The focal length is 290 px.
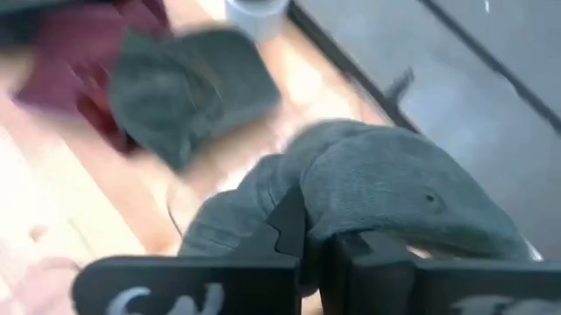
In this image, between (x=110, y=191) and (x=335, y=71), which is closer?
(x=110, y=191)

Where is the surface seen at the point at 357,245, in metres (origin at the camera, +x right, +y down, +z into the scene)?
(0.017, 0.020, 0.063)

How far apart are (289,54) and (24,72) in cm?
39.4

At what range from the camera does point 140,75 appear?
15.27 inches

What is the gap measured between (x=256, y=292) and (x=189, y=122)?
387mm

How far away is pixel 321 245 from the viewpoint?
79mm

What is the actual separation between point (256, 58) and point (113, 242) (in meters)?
0.327

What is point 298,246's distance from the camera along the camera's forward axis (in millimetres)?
63

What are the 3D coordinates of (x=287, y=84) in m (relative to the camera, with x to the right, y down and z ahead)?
(0.013, -0.116, 0.448)

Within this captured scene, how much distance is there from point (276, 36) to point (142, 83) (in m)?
0.220

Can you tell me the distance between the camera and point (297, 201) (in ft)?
0.296

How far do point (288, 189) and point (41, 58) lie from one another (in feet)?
1.554

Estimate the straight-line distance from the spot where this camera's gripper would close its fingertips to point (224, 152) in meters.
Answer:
0.313

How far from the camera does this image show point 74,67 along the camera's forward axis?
39.2cm

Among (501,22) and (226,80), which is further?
(501,22)

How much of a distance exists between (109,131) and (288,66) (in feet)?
0.906

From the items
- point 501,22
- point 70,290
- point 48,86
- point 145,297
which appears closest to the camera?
point 145,297

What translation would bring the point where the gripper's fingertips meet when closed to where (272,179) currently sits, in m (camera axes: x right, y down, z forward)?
(-0.014, -0.009, 0.007)

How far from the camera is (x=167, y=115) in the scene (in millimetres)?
382

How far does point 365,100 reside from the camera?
0.458 meters

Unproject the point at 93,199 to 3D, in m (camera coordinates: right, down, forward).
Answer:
(-0.247, 0.056, 0.372)

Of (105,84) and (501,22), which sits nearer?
(105,84)

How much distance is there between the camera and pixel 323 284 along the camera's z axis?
0.088m

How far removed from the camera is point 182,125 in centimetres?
39.2

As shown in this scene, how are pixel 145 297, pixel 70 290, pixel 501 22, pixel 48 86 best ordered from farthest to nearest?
pixel 501 22 > pixel 48 86 > pixel 70 290 > pixel 145 297

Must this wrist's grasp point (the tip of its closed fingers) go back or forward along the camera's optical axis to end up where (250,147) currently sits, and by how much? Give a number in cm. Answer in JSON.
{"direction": "forward", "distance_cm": 30.5}

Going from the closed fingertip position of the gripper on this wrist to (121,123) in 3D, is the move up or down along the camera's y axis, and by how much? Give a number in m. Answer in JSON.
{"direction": "up", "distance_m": 0.060}
